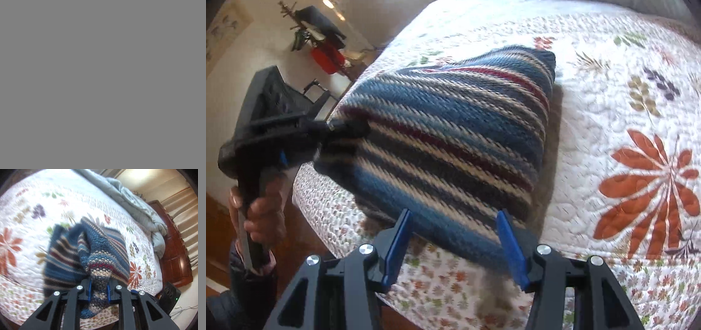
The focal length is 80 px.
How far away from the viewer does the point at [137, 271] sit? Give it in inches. 16.3
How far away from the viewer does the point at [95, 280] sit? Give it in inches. 3.5
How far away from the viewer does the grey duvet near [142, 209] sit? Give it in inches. 25.9
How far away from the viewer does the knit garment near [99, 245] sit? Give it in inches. 4.2
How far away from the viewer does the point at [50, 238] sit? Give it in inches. 8.3
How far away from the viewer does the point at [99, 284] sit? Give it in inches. 3.5
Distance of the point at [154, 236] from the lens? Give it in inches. 29.5
